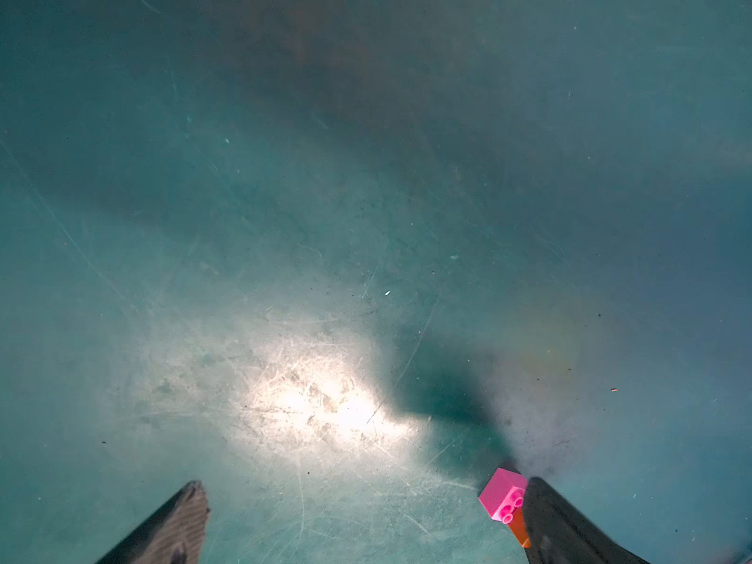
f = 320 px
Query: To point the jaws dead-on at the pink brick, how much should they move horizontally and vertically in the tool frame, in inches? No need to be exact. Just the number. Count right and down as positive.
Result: (4, 6)
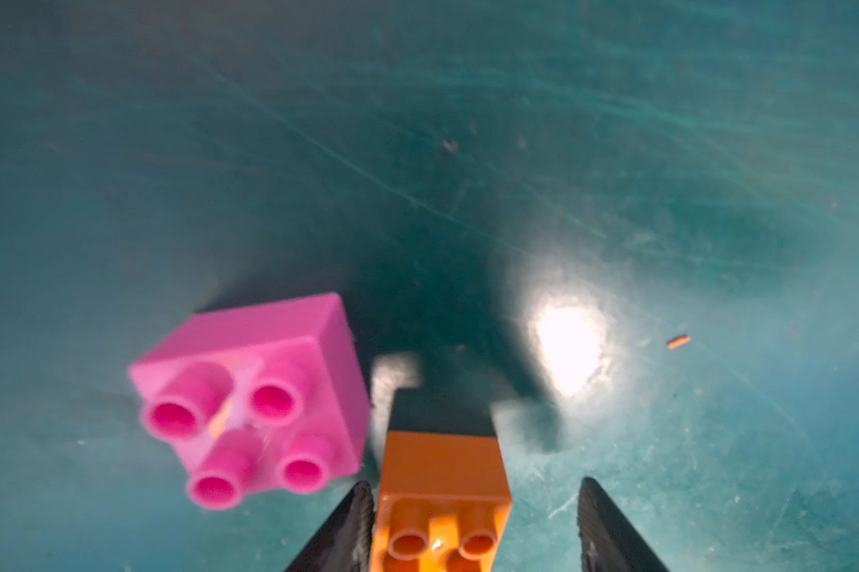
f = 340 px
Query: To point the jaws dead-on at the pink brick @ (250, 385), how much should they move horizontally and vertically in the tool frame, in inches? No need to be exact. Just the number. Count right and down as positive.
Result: (-2, -2)
